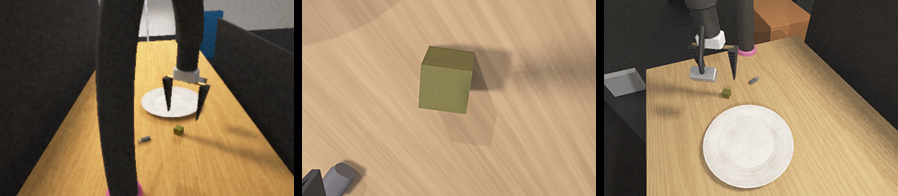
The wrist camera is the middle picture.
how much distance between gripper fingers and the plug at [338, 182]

Around 5.4 in.

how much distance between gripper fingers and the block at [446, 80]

Around 2.4 in.

